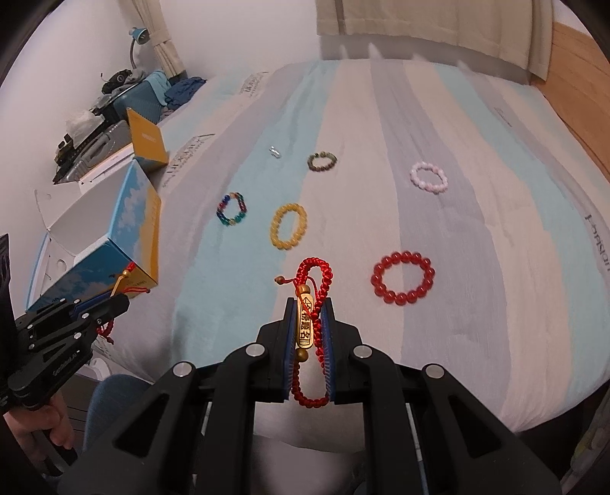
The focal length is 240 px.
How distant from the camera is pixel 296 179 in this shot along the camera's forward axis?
391 millimetres

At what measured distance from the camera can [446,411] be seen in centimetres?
4.4

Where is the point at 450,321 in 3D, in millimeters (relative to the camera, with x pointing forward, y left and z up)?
(223, -156, -83)

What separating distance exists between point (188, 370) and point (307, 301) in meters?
0.069

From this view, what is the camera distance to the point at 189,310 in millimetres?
274

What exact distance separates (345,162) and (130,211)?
0.378 m

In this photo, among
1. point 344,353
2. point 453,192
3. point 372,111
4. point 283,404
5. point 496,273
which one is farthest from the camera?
point 372,111

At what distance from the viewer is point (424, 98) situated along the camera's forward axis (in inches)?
22.92

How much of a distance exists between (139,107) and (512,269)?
4.781 feet

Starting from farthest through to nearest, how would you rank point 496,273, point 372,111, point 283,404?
point 372,111 > point 496,273 > point 283,404

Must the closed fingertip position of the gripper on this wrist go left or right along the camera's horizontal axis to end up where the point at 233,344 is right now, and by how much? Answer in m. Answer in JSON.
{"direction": "left", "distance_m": 0.091}

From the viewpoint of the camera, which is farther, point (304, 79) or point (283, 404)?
point (304, 79)

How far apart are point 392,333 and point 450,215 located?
0.198 meters

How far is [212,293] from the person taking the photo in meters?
0.285

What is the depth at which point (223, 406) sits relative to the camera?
48mm

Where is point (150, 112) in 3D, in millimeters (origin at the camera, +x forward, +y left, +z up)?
(857, 837, 709)

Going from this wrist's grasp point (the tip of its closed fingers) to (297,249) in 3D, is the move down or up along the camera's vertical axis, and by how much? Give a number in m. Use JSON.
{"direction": "up", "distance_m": 0.034}

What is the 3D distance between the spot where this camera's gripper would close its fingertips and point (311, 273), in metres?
0.153

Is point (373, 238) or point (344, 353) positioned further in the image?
point (373, 238)

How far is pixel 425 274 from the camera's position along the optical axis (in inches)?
10.15

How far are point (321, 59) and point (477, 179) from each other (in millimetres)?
1045

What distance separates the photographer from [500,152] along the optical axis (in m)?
0.394

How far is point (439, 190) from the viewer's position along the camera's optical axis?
1.081ft

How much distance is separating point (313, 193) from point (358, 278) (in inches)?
6.30

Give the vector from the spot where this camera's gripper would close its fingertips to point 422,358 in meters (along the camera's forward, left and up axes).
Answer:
(0.078, -0.115, -0.079)

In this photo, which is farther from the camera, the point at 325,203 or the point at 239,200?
the point at 239,200

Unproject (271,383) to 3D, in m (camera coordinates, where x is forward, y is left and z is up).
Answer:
(0.063, 0.012, -0.041)
